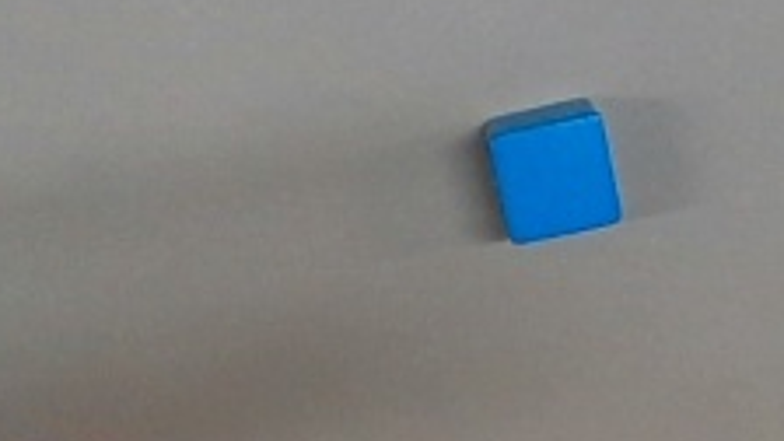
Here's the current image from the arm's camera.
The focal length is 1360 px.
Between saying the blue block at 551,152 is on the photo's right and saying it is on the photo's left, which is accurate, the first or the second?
the first
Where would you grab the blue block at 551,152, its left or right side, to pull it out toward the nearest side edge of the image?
right
